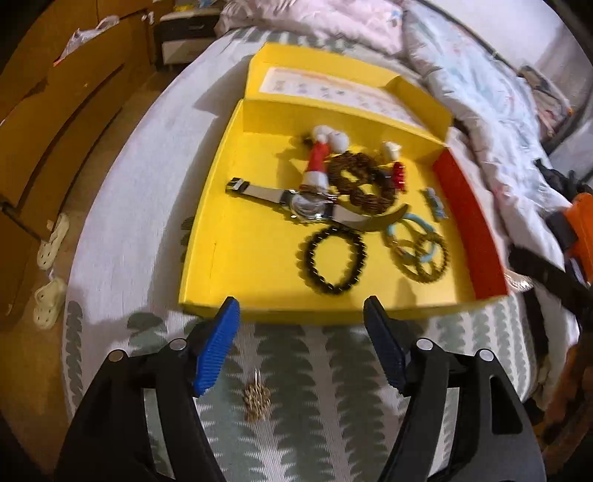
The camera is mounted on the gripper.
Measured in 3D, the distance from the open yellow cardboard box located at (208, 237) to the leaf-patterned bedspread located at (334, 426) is 0.212 metres.
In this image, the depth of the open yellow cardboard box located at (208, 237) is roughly 0.186 metres.
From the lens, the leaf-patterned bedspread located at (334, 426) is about 0.163 metres away.
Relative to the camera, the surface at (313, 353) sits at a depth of 0.193 metres.
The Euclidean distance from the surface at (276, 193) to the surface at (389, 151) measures 0.175 metres.
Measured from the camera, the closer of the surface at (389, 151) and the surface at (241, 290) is the surface at (241, 290).
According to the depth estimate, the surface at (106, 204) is 0.213 metres from the camera.
